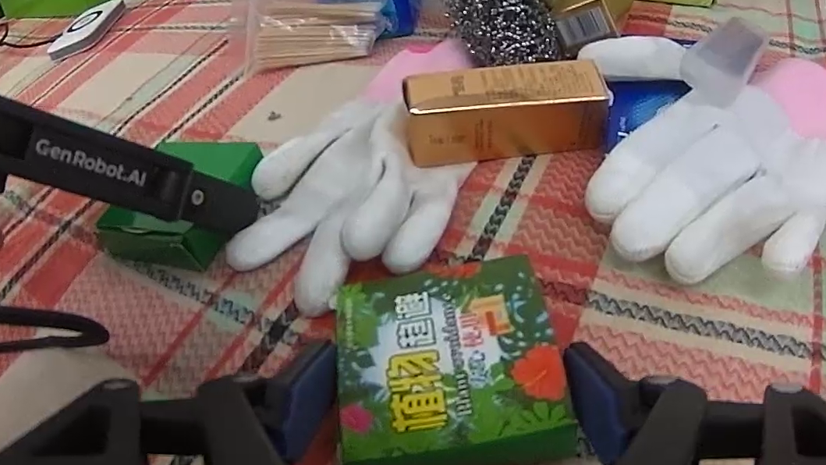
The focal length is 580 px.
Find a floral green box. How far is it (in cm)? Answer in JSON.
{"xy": [451, 375], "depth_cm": 13.5}
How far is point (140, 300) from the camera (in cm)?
20.8
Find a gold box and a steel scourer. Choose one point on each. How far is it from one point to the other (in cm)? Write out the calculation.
Gold box: at (505, 111), depth: about 22.4 cm
Steel scourer: at (497, 16), depth: about 25.9 cm
Gap across the image: about 5.2 cm
Depth gap = 25.9 - 22.4 = 3.5 cm
Distance = sqrt(gap across the image^2 + depth gap^2) = sqrt(5.2^2 + 3.5^2) = 6.3 cm
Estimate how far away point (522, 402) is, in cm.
12.7
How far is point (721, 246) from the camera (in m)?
0.181
